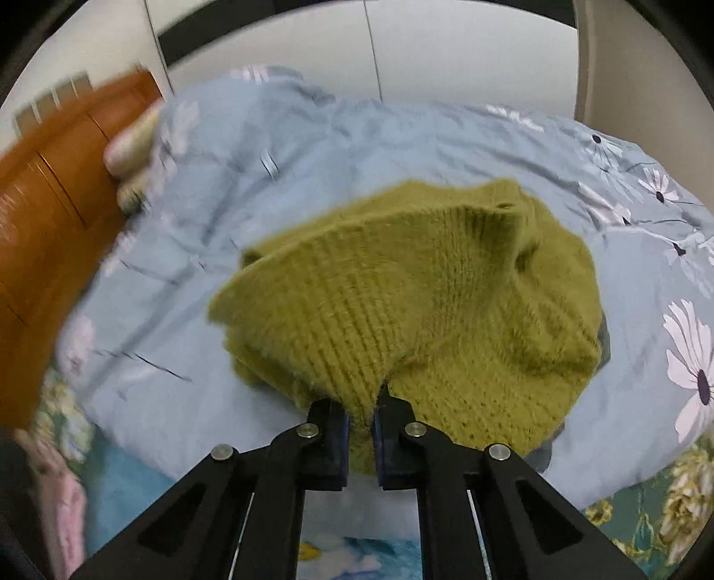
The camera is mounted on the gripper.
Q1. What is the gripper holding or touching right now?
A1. It's pinching a fold of the mustard-green knitted fabric between its fingertips.

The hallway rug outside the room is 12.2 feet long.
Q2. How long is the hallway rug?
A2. The hallway rug is 12.2 feet long.

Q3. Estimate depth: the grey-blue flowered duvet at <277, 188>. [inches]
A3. 20.5

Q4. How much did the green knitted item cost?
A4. I can't tell its price from a photo.

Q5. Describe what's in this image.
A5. A black two-fingered gripper is at a mustard-green knitted garment lying on grey-blue bedding with white flowers, with a brown wooden panel at the left and white panels behind.

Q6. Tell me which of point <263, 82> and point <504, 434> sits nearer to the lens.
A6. point <504, 434>

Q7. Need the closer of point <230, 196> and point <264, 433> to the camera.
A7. point <264, 433>

